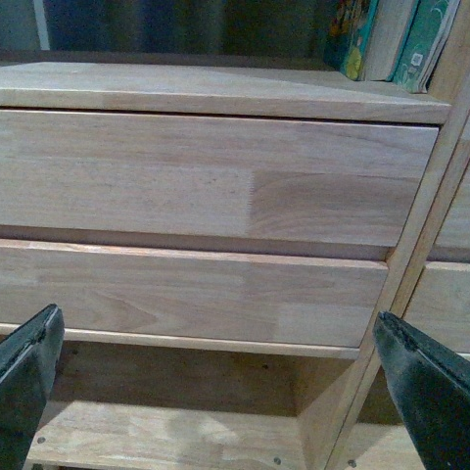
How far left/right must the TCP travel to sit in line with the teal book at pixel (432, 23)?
Probably 8.9 in right.

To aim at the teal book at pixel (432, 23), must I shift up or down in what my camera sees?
Move up in the image.

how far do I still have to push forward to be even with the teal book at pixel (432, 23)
Roughly 13.4 in ahead of the tips.

